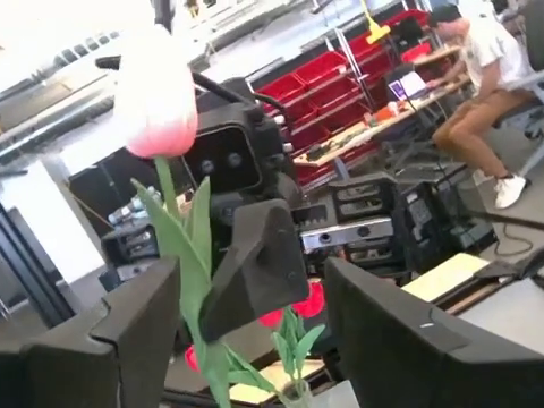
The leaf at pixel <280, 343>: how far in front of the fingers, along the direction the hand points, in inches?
Looking down the gripper's axis, the fingertips are behind the leaf at pixel <280, 343> by 10.4 inches.
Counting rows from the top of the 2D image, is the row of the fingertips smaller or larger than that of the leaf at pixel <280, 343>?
The row number is smaller for the fingertips.
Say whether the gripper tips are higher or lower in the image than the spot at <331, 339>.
In the image, the gripper tips appear higher than the spot at <331, 339>.
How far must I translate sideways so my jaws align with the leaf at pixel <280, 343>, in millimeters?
Compared with the fingertips, the leaf at pixel <280, 343> sits off to the side by 63 millimeters right.
